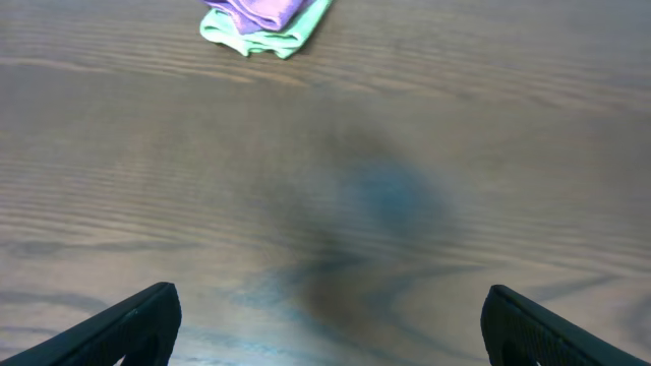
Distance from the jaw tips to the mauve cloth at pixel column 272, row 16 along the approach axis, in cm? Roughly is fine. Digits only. 29
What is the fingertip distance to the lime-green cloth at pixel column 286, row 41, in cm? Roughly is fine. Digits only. 32
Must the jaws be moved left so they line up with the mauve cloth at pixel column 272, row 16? Yes.
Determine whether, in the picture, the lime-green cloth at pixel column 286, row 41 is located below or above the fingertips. Above.
